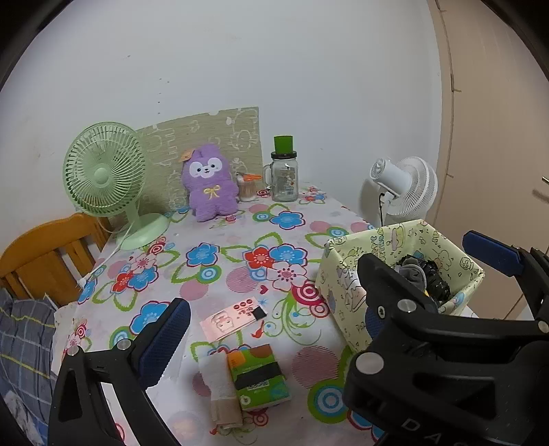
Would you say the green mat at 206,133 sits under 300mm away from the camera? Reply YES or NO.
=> NO
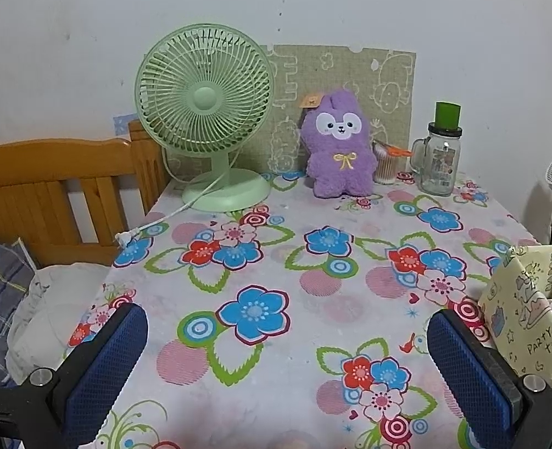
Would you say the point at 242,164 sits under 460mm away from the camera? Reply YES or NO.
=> NO
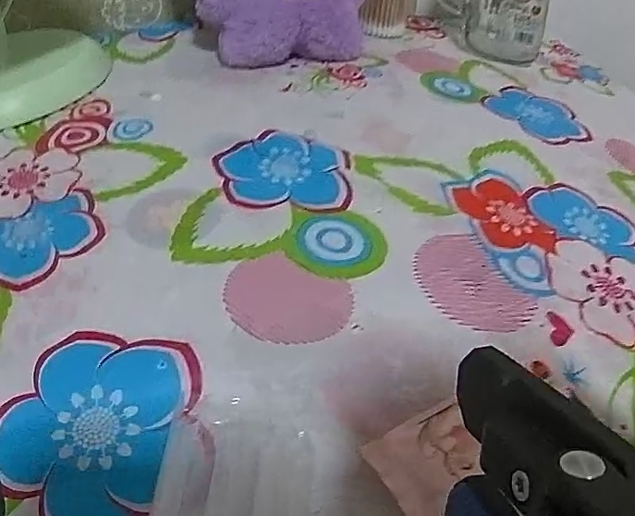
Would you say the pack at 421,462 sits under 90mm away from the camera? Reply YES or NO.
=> NO
